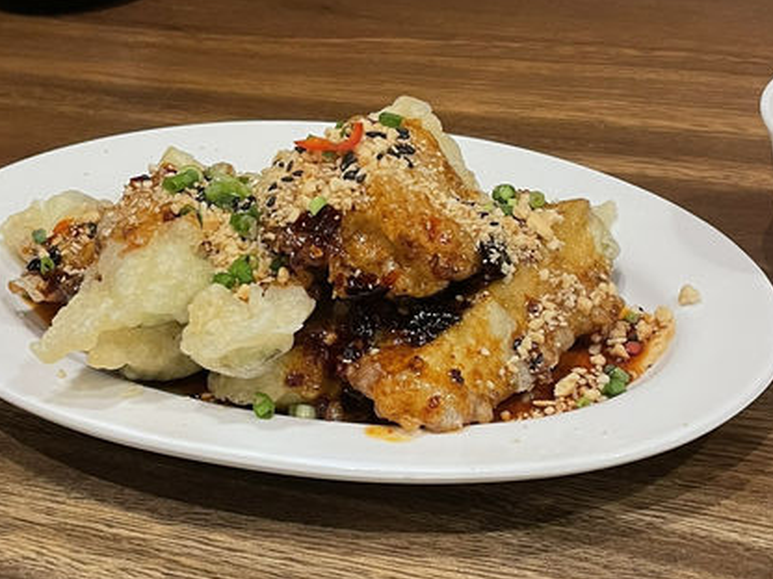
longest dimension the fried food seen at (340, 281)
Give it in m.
0.215 m.
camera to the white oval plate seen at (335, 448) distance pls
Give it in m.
0.637 m.
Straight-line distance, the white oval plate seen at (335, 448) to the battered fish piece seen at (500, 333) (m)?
0.072 m.
